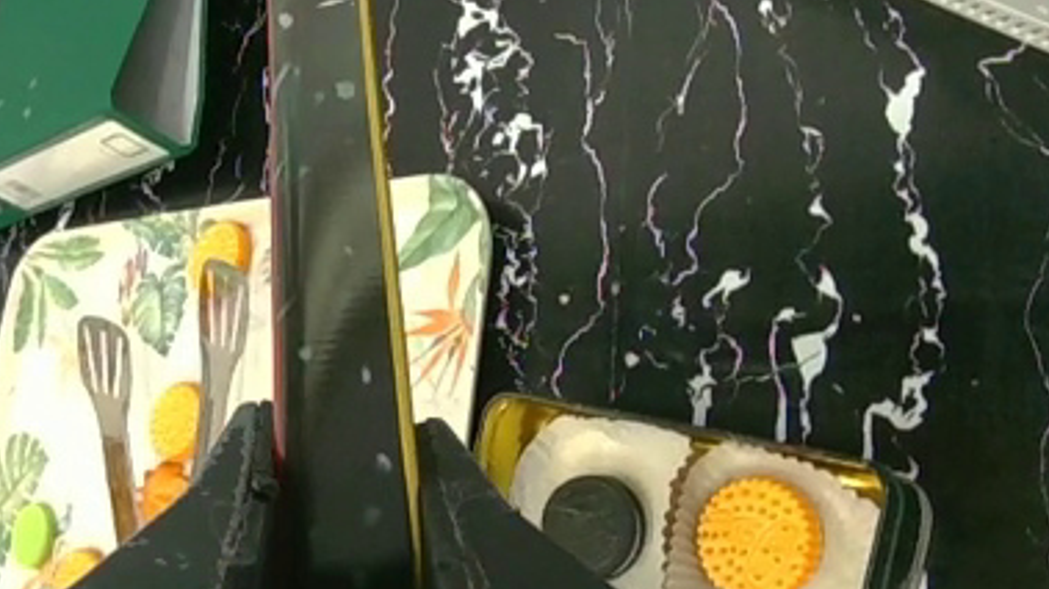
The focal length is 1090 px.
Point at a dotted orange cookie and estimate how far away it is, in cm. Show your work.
Pixel: (756, 524)
Endpoints: (698, 539), (820, 539)
Span in the image = 820 − 698 = 122 px
Real span ≈ 4.6 cm
Depth = focal length × real span / span in the image = 1090 × 4.6 / 122 = 41.1 cm
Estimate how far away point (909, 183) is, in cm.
43.0
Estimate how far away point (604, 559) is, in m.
0.451
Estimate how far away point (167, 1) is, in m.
0.723
